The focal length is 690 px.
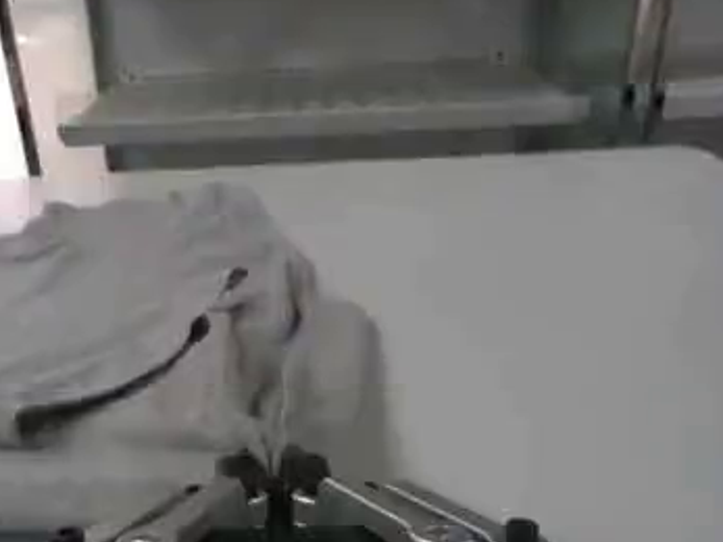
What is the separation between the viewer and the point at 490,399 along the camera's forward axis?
326 mm

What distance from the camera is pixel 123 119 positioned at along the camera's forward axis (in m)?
1.19

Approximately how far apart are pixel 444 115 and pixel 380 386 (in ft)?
3.02

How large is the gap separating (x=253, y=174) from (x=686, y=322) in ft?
1.31

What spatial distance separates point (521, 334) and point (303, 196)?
0.27m

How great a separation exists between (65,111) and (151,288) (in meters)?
0.96

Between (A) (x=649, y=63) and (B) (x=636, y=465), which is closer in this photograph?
(B) (x=636, y=465)

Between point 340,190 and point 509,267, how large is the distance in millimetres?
196

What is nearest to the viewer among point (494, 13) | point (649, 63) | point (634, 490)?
point (634, 490)

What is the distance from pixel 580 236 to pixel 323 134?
743 millimetres

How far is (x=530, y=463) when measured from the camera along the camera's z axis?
0.28 m

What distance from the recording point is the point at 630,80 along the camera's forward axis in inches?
43.61

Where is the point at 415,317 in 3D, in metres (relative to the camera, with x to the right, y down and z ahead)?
(0.029, 0.027, 0.398)

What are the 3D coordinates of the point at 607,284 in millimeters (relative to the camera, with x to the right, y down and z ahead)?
(144, 9, 438)

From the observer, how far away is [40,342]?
13.47 inches

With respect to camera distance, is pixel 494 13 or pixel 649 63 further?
pixel 494 13

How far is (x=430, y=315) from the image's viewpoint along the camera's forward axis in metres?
0.40

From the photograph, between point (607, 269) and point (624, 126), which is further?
point (624, 126)

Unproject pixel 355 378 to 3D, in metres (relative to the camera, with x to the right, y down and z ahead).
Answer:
(-0.004, 0.050, 0.322)

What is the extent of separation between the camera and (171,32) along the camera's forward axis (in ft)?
4.81

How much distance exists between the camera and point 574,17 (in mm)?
1443

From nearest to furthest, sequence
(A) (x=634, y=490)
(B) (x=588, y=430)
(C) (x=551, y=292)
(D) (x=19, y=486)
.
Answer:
(D) (x=19, y=486) < (A) (x=634, y=490) < (B) (x=588, y=430) < (C) (x=551, y=292)

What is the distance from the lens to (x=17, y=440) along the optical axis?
25.3 cm
